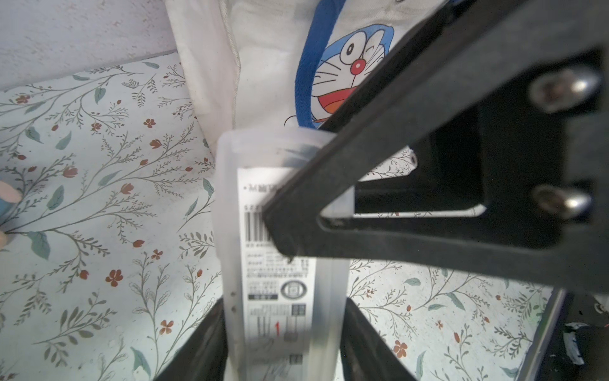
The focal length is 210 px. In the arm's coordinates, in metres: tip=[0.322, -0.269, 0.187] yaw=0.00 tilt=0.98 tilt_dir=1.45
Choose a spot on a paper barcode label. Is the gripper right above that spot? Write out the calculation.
Paper barcode label: at (278, 281)
Spot straight below the gripper: (263, 311)
Gap right in the picture ≈ -0.010 m, ignoring height (the point only appears right of the landing spot because of the viewpoint)
Gap up in the picture ≈ 0.007 m
Picture right, in the arm's axes = (cos(yaw), sin(yaw)) = (cos(0.00), sin(0.00)) = (1.000, 0.000)
Picture up, in the arm's axes = (-sin(yaw), cos(yaw)) = (0.000, 1.000)
Move = gap right × picture right + gap up × picture up = -0.010 × (1.000, 0.000) + 0.007 × (0.000, 1.000) = (-0.010, 0.007) m
Goal = tip + move = (0.322, -0.269) + (-0.010, 0.007) = (0.312, -0.262) m
Distance to move = √((-0.010)² + 0.007²) = 0.012 m
Lined up (within 0.02 m)? 0.012 < 0.02, so yes
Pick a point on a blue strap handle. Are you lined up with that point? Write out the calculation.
Blue strap handle: at (324, 30)
Spot straight below the gripper: (263, 311)
Gap right in the picture ≈ 0.019 m
Gap up in the picture ≈ 0.158 m
Picture right, in the arm's axes = (cos(yaw), sin(yaw)) = (cos(0.00), sin(0.00)) = (1.000, 0.000)
Picture up, in the arm's axes = (-sin(yaw), cos(yaw)) = (0.000, 1.000)
Move = gap right × picture right + gap up × picture up = 0.019 × (1.000, 0.000) + 0.158 × (0.000, 1.000) = (0.019, 0.158) m
Goal = tip + move = (0.322, -0.269) + (0.019, 0.158) = (0.341, -0.111) m
Distance to move = √(0.019² + 0.158²) = 0.159 m
Lined up (within 0.02 m)? 0.159 ≥ 0.02, so no
